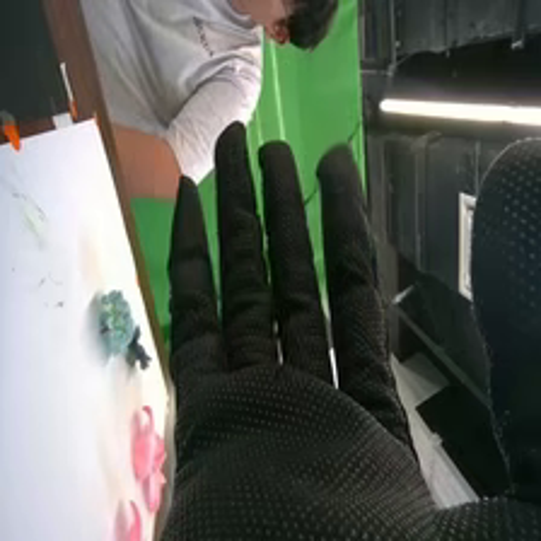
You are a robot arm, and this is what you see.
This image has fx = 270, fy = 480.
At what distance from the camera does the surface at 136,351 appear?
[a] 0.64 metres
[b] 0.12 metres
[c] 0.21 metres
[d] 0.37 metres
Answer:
[d]
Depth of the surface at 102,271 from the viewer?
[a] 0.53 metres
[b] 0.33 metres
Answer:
[b]
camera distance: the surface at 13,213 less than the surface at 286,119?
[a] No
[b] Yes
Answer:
[b]
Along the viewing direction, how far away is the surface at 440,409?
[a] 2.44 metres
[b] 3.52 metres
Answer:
[a]
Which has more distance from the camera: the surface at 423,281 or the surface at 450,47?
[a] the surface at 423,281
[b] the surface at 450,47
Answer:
[a]
